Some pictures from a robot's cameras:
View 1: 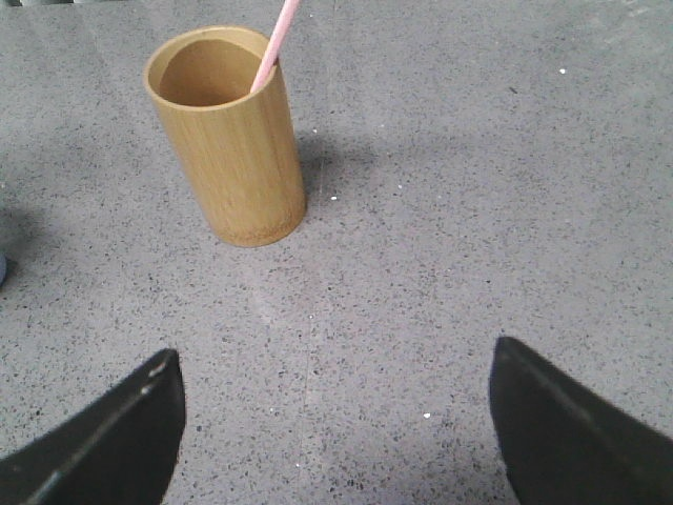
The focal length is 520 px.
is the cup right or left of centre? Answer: Left
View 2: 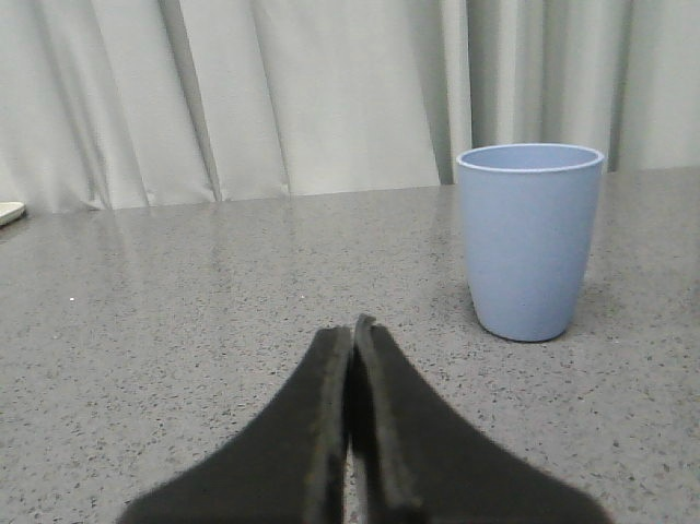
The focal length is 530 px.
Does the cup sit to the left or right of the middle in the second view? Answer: Right
